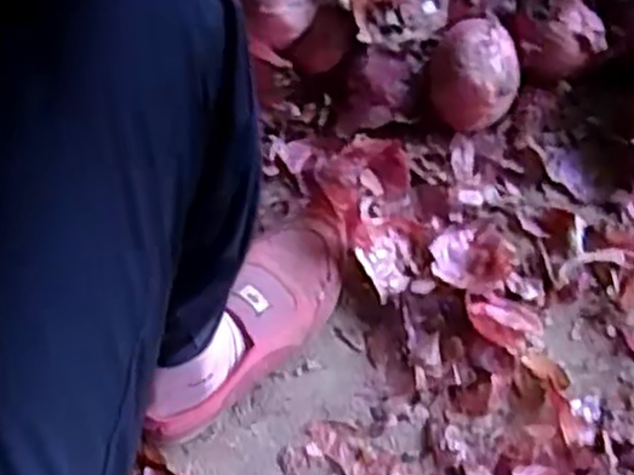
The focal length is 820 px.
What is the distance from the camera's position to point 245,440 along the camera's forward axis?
27.62 inches

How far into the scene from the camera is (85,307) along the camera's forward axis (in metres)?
0.333

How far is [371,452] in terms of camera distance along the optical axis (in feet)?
2.303

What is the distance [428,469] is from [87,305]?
44.5cm

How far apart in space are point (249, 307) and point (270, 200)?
0.129 metres

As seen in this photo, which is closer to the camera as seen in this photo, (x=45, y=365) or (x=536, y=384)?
(x=45, y=365)

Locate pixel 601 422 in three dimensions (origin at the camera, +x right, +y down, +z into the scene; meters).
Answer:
(0.248, 0.161, 0.711)

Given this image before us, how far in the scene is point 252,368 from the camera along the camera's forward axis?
69.4 cm

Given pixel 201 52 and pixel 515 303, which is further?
pixel 515 303

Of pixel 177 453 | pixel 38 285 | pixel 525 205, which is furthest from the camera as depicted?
pixel 525 205

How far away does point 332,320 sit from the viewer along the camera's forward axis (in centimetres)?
74.0

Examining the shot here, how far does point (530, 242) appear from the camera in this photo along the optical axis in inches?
29.58

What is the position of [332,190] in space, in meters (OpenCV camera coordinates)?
(0.013, -0.039, 0.712)

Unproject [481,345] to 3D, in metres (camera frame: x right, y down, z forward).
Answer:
(0.146, 0.096, 0.726)

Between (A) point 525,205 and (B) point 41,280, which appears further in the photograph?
(A) point 525,205

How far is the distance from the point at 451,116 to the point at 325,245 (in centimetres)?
16.0

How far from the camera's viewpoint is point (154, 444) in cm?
66.9

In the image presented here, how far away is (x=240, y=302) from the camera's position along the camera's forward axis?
67.9cm

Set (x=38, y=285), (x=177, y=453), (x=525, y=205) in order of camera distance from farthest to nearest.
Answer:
(x=525, y=205) > (x=177, y=453) > (x=38, y=285)

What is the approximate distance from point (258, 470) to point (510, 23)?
0.456 m

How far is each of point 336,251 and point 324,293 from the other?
0.128 ft

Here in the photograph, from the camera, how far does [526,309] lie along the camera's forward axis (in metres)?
0.725

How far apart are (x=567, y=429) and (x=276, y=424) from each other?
0.821ft
